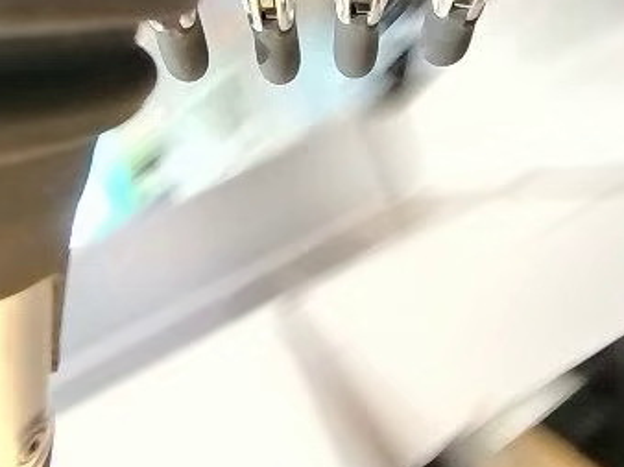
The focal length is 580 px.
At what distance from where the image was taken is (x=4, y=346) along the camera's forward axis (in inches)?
4.29

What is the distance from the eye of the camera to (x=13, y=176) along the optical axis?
0.233 feet

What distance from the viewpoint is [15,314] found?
0.333 feet

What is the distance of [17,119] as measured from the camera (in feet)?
0.208

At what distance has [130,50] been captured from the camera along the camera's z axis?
7.6 centimetres

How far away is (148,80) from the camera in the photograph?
0.254 feet

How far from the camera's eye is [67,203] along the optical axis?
0.269 feet

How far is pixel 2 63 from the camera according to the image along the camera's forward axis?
0.063m

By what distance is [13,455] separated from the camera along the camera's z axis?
153mm
